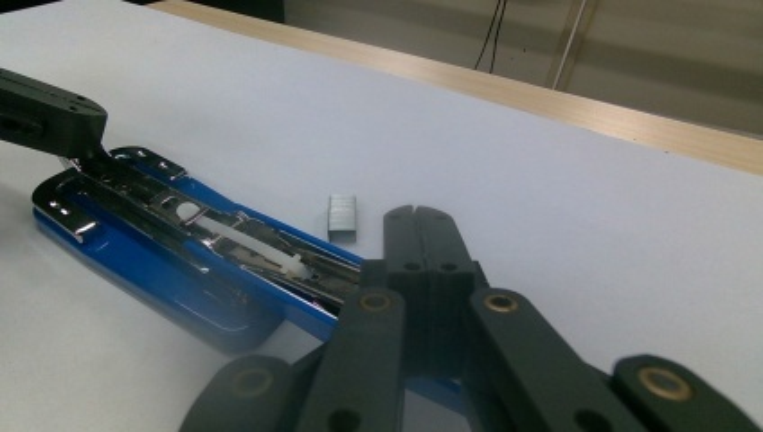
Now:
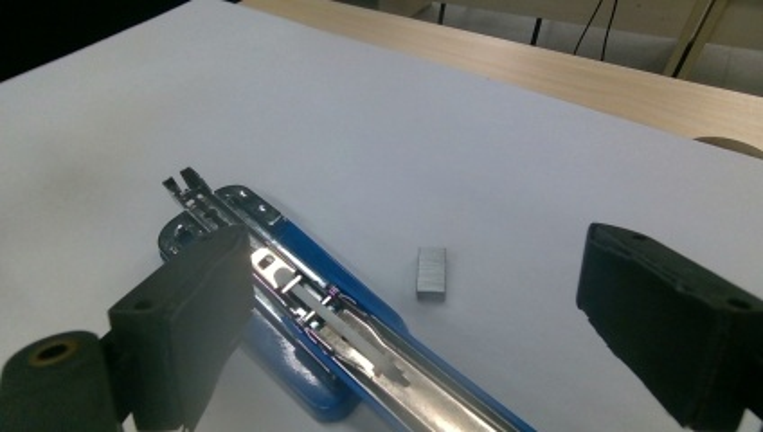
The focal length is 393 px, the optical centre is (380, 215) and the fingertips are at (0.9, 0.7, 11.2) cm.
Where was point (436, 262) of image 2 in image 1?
[347, 207]
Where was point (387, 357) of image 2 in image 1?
[298, 259]
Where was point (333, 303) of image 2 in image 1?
[241, 227]
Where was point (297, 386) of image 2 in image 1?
[203, 316]
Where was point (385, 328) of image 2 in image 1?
[294, 237]
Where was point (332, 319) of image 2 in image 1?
[239, 238]
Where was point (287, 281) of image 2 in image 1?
[191, 215]
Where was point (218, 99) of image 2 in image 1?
[113, 81]
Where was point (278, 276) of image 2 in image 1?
[181, 211]
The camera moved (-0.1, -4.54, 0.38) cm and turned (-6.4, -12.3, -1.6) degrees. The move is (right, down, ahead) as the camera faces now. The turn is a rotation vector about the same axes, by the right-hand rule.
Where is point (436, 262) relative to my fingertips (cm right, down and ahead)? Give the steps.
In image 1: (347, 207)
Lens distortion: small
Without the rotation = (347, 207) rotated by (6.4, 12.3, 1.6) degrees = (433, 163)
Parallax in y = 163 - 262 = -99 px
Pixels from centre = 163 - 215 = -52 px
Depth = (focal length · move down - pixels from centre · move ahead) / parallax = (393 · (-4.54) - (-52) · 0.38) / (-99) = (-1784.22 - (-19.76)) / (-99) = -1764.46 / (-99) = 17.8 cm
Right of the camera = (x - centre x) · depth / focal length = (436 - 380) · 17.8 / 393 = 2.5 cm
Down from the camera = (y - centre y) · depth / focal length = (262 - 215) · 17.8 / 393 = 2.1 cm
Offset = (right, down, depth) - fingertips = (2.5, 2.1, 17.8) - (0.9, 0.7, 11.2) = (1.6, 1.4, 6.6) cm
If I closed now, would that point be between the fingertips? no
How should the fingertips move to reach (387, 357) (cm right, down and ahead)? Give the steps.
In image 1: (298, 259)
Lens distortion: small
Without the rotation = (298, 259) rotated by (6.4, 12.3, 1.6) degrees = (383, 213)
Parallax in y = 213 - 357 = -144 px
Pixels from centre = 213 - 215 = -2 px
Depth = (focal length · move down - pixels from centre · move ahead) / parallax = (393 · (-4.54) - (-2) · 0.38) / (-144) = (-1784.22 - (-0.76)) / (-144) = -1783.46 / (-144) = 12.4 cm
Right of the camera = (x - centre x) · depth / focal length = (387 - 380) · 12.4 / 393 = 0.2 cm
Down from the camera = (y - centre y) · depth / focal length = (357 - 215) · 12.4 / 393 = 4.5 cm
Offset = (right, down, depth) - fingertips = (0.2, 4.5, 12.4) - (0.9, 0.7, 11.2) = (-0.7, 3.8, 1.2) cm
If I closed now, would that point be between the fingertips? no
